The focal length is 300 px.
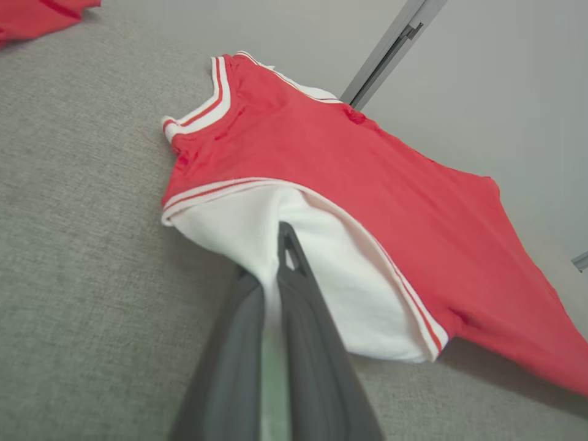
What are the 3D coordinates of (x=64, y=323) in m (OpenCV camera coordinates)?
(-0.088, 0.040, 0.109)

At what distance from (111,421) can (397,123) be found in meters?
0.80

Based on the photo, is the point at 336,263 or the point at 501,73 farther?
the point at 501,73

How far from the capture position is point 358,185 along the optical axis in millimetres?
258

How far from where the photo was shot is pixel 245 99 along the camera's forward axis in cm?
26.6

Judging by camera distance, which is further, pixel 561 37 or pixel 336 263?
pixel 561 37

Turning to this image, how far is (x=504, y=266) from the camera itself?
32.2 cm

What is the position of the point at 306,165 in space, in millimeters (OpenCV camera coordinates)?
(10, -43, 229)

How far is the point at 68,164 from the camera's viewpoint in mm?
145

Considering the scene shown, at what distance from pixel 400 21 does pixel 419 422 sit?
69.5 centimetres

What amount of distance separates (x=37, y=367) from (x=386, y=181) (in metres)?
0.28

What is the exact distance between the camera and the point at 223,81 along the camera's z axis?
26.5cm

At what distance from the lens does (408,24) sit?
0.61 m

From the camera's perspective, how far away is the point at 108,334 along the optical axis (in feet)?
0.38

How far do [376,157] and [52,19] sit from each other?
30.2cm

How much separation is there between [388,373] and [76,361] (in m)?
0.15

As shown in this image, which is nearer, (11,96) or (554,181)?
(11,96)

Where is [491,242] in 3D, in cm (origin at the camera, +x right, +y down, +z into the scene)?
(21.8, 2.5, 33.7)

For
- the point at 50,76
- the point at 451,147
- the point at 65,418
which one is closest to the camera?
the point at 65,418

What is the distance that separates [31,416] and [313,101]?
0.32m

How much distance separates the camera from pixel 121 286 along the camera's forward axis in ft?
0.41

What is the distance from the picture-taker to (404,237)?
243 millimetres

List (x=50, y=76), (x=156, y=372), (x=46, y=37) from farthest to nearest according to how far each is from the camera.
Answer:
1. (x=46, y=37)
2. (x=50, y=76)
3. (x=156, y=372)
